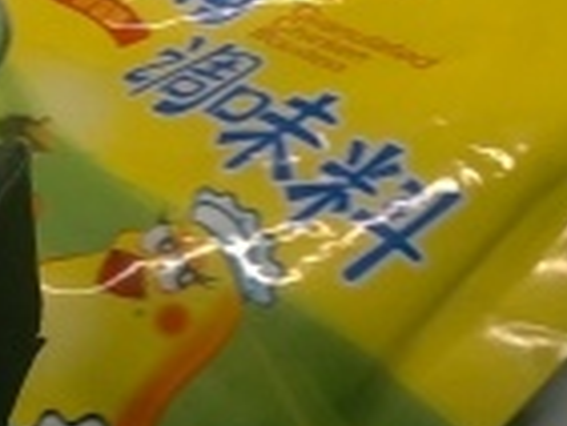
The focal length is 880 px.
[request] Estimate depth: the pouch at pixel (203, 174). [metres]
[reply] 0.125 metres
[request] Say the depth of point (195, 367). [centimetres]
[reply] 11.2 centimetres
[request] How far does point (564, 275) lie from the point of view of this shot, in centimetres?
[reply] 12.2 centimetres
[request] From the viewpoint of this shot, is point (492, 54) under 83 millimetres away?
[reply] no
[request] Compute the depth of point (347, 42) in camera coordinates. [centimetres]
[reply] 13.9 centimetres
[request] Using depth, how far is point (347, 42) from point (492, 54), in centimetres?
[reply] 2.3 centimetres
